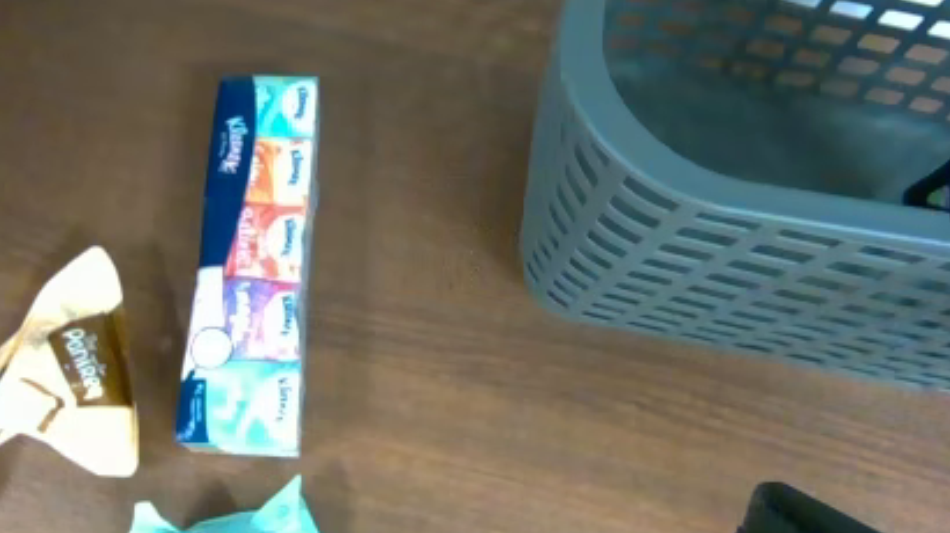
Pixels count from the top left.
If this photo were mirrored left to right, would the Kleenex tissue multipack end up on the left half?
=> No.
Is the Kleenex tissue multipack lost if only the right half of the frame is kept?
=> Yes.
